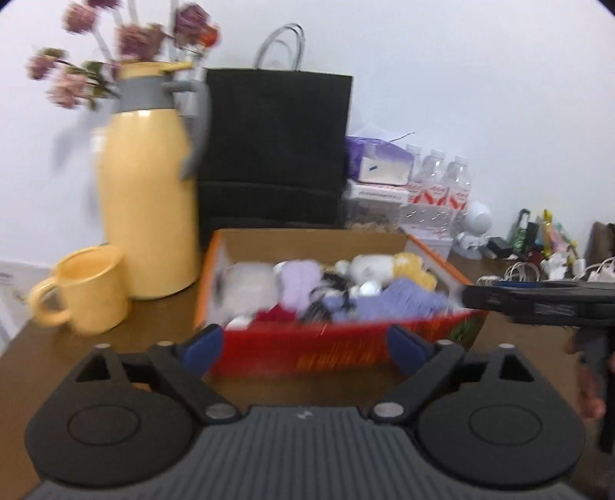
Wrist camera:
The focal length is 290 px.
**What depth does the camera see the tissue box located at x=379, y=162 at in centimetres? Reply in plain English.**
It's about 43.4 cm away.

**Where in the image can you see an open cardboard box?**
x=307, y=239

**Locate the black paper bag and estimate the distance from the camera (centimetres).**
x=275, y=150, 44.1 cm

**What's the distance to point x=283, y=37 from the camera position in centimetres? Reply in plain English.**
Roughly 43.2 cm from the viewpoint.

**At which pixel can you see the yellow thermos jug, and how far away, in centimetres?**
x=148, y=193, 29.6 cm

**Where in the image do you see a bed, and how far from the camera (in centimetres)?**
I can't spot any bed.

